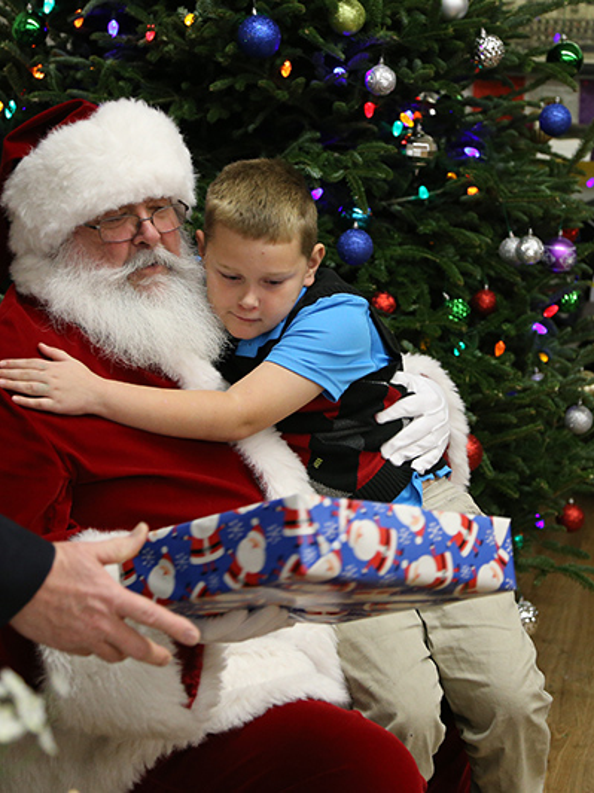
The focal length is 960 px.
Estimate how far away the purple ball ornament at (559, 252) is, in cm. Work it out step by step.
Opposite edges: (561, 231), (561, 272)
Physical size ≈ 11.2 cm
Size in the image = 272 − 231 = 41 px
Distance from the camera = focal length × physical size ÷ size in the image = 960 × 11.2 ÷ 41 = 262.2 cm
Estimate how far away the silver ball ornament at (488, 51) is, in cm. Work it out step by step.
Opposite edges: (483, 29), (483, 68)
Physical size ≈ 9.7 cm
Size in the image = 68 − 29 = 39 px
Distance from the camera = focal length × physical size ÷ size in the image = 960 × 9.7 ÷ 39 = 238.8 cm
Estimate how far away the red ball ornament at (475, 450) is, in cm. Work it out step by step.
Opposite edges: (471, 434), (476, 468)
Physical size ≈ 8.4 cm
Size in the image = √((476 − 471)² + (468 − 434)²) = 34 px
Distance from the camera = focal length × physical size ÷ size in the image = 960 × 8.4 ÷ 34 = 237.2 cm
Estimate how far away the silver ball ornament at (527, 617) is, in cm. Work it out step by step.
Opposite edges: (523, 597), (531, 634)
Physical size ≈ 10.3 cm
Size in the image = √((531 − 523)² + (634 − 597)²) = 38 px
Distance from the camera = focal length × physical size ÷ size in the image = 960 × 10.3 ÷ 38 = 260.2 cm
